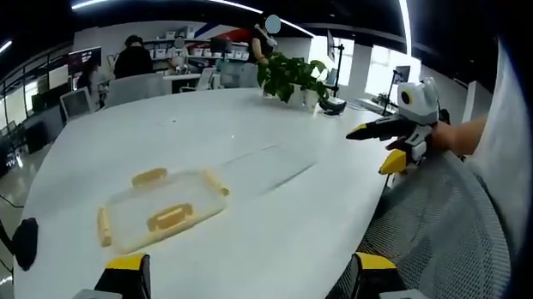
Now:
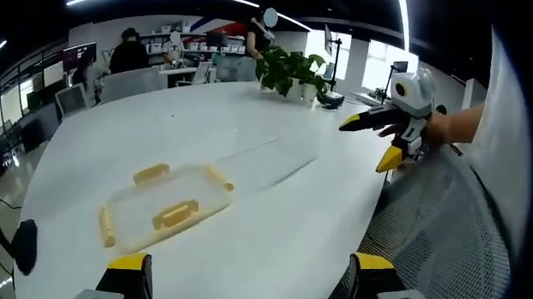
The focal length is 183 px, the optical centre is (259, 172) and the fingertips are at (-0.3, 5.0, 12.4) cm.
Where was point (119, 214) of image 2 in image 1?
[117, 215]
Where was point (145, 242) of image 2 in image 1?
[140, 243]
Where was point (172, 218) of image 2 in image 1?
[166, 221]
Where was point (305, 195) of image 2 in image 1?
[302, 200]
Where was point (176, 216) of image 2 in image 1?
[170, 218]
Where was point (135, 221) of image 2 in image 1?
[131, 222]
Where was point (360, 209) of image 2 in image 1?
[359, 214]
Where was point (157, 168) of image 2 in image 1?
[155, 172]
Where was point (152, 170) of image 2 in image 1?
[150, 174]
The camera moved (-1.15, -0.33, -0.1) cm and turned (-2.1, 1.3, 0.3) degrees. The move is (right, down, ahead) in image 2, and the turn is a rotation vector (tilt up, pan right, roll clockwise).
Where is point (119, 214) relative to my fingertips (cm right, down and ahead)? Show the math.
In image 1: (117, 215)
Lens distortion: too large to triangulate
Estimated depth: about 19.5 cm
Right of the camera: about -19.6 cm
Down from the camera: about 5.9 cm
From the fingertips = (right, down, depth) - fingertips = (-19.6, 5.9, 19.5) - (-0.3, 5.0, 12.4) = (-19.3, 0.9, 7.1) cm
Would closing now pinch that exact spot? no
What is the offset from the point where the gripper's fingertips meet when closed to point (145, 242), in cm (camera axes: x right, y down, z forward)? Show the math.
In image 1: (140, 243)
Lens distortion: too large to triangulate
Estimated depth: about 17.4 cm
Right of the camera: about -13.5 cm
Down from the camera: about 8.3 cm
From the fingertips = (right, down, depth) - fingertips = (-13.5, 8.3, 17.4) - (-0.3, 5.0, 12.4) = (-13.2, 3.3, 5.0) cm
Would closing now pinch that exact spot? no
